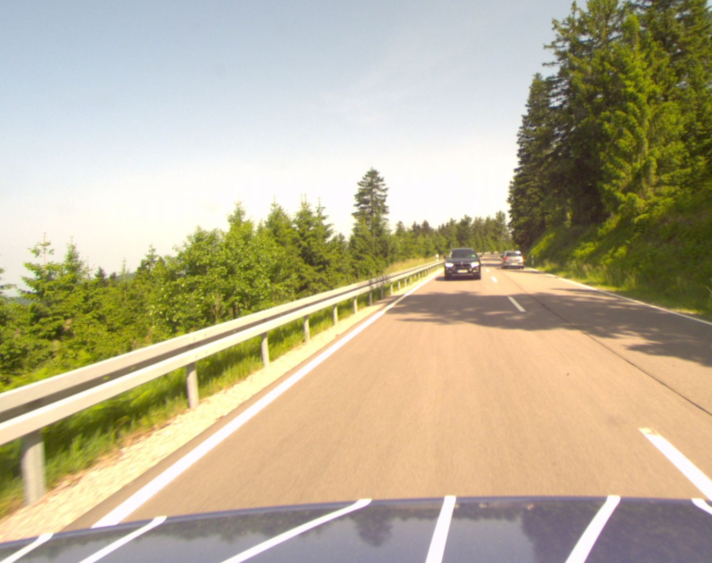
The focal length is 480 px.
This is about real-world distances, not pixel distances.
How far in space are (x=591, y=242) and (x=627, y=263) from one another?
515 inches

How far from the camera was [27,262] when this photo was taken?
112 feet

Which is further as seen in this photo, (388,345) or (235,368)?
(388,345)

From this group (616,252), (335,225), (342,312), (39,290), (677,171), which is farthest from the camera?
(335,225)

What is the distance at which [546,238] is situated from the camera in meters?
57.6

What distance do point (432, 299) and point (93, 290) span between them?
2996 centimetres

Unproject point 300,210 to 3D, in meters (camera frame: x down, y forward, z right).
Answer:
(-6.44, 45.09, -4.52)

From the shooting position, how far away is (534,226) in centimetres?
6804

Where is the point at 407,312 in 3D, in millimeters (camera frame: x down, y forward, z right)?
(862, 13333, 1525)

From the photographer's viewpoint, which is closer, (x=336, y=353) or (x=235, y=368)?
(x=235, y=368)

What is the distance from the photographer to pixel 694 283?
575 inches

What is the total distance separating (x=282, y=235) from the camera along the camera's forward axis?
42.7 metres

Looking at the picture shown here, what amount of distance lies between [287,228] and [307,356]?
41721mm

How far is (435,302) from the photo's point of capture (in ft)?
50.5

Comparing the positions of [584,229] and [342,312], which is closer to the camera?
[342,312]

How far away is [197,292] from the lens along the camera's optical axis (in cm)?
2806

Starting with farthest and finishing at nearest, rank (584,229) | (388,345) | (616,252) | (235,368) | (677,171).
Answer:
1. (584,229)
2. (616,252)
3. (677,171)
4. (388,345)
5. (235,368)

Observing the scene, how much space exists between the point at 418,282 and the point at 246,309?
34.6 feet

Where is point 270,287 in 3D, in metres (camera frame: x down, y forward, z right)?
(0.34, 30.33, -4.70)

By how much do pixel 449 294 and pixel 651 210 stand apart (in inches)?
557

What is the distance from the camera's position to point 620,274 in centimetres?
2209

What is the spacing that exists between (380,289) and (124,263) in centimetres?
3062

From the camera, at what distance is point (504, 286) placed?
20.2 metres
